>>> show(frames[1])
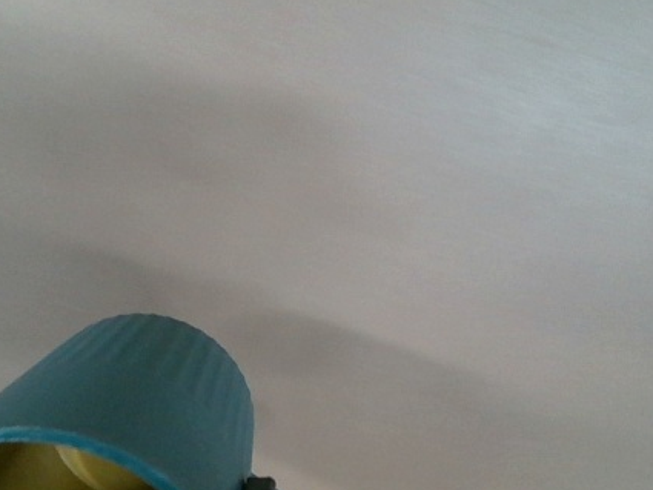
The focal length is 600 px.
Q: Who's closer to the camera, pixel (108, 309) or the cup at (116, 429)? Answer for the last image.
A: cup at (116, 429)
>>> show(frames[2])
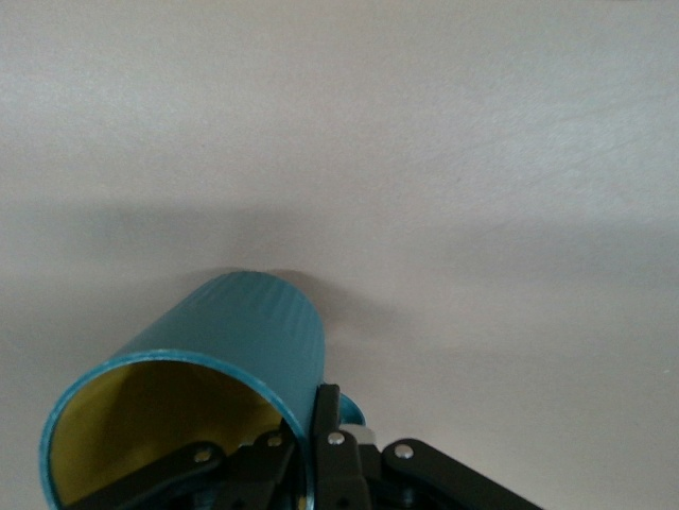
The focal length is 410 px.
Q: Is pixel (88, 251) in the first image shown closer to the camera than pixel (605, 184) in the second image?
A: No
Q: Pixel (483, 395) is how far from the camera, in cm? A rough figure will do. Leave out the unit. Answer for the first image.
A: 29
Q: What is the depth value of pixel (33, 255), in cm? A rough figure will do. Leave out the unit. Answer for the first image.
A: 27
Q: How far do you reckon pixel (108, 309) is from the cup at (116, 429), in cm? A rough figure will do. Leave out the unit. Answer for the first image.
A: 17
